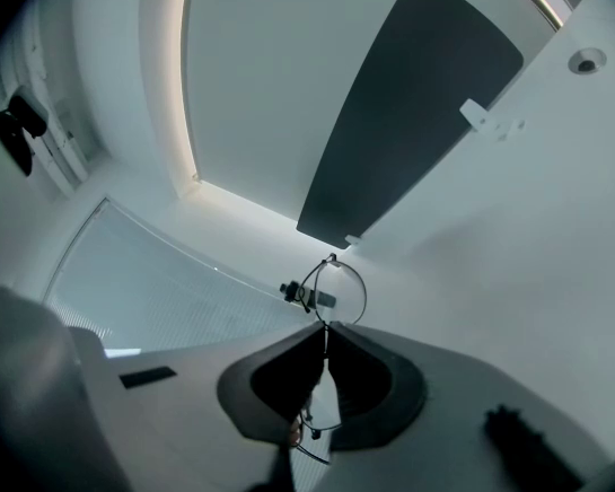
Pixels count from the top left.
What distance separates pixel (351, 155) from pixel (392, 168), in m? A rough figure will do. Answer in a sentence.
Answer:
The Euclidean distance from pixel (351, 155) to pixel (392, 168) measures 0.10 m.
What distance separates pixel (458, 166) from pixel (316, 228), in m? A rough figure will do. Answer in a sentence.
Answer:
The Euclidean distance from pixel (458, 166) to pixel (316, 228) measures 0.51 m.
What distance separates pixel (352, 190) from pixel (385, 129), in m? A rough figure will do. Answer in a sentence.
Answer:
The Euclidean distance from pixel (352, 190) to pixel (385, 129) measures 0.19 m.
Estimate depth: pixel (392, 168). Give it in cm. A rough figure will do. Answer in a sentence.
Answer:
Looking through the camera, pixel (392, 168) is about 36 cm away.
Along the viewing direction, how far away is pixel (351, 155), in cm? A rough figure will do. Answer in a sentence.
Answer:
From the lens, pixel (351, 155) is about 36 cm away.
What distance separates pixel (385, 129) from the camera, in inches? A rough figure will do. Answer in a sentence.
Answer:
The camera is separated from pixel (385, 129) by 11 in.
